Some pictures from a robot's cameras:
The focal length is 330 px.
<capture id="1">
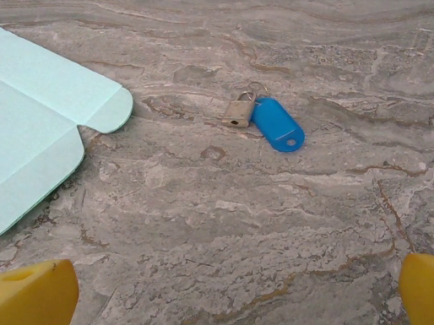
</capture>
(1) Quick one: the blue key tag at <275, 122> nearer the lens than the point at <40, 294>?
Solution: No
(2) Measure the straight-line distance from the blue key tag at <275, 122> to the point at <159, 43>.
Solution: About 133mm
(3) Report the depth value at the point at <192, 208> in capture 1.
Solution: About 178mm
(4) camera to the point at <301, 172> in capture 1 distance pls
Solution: About 189mm
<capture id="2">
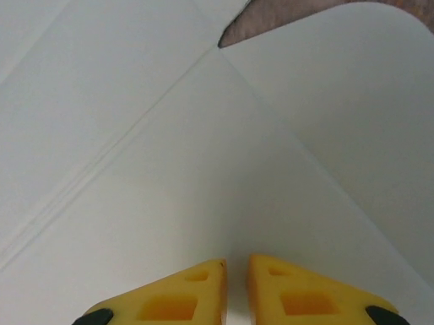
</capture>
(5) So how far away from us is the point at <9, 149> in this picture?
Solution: About 110mm
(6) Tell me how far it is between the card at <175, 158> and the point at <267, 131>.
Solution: About 28mm
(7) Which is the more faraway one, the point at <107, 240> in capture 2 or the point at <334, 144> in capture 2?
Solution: The point at <107, 240> in capture 2
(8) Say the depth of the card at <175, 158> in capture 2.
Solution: About 97mm
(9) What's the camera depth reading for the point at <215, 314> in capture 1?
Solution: About 146mm
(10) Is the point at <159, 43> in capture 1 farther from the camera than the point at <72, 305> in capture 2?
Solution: Yes
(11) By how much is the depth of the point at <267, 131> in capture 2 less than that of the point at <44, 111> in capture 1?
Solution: 139mm
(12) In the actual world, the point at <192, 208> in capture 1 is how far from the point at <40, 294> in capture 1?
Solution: About 101mm
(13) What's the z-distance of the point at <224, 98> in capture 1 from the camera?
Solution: About 229mm
